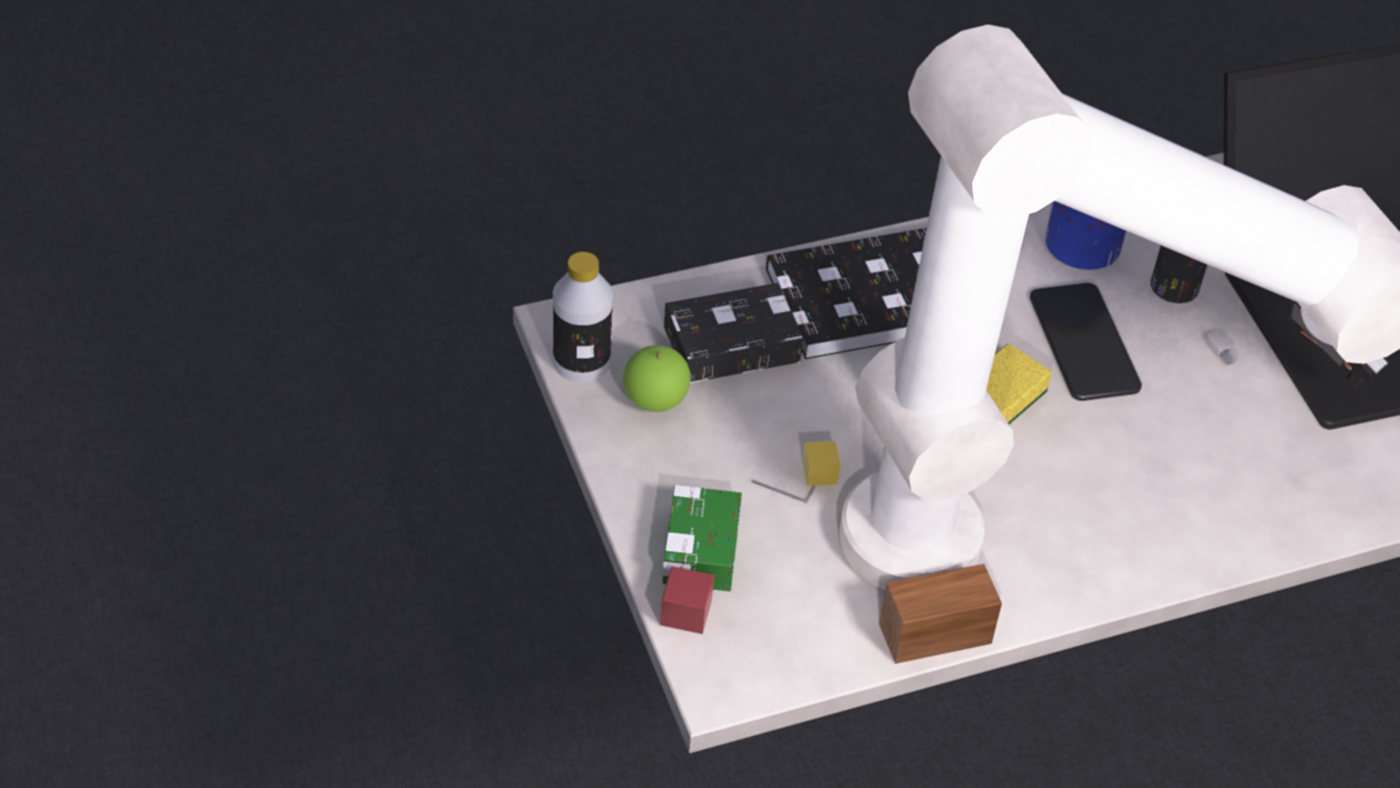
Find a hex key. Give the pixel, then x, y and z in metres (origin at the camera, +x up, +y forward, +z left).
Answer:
(785, 493), at (-0.098, 2.210, -0.084)

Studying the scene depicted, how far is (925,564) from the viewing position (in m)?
2.119

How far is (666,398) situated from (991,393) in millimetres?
332

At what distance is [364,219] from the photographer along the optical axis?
3.678 m

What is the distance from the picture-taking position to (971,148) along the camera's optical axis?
172.9cm

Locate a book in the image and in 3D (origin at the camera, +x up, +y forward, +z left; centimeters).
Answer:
[850, 290], at (11.0, 237.4, -16.0)

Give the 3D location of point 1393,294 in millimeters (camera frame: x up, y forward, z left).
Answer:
(83, 1875, -581)

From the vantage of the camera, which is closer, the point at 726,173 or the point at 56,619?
the point at 56,619

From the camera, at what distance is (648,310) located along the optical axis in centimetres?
237.1

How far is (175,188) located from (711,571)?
74.46 inches

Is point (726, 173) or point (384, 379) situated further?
point (726, 173)

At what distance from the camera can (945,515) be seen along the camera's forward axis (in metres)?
2.097

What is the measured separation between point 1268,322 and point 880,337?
0.420m

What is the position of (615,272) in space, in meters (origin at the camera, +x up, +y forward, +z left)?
(0.197, 3.625, 0.137)

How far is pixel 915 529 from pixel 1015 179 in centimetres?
46.3

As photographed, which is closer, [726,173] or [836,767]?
[836,767]

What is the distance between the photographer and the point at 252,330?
11.484ft

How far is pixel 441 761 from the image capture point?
2.996 m

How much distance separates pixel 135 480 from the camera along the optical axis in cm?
328.9
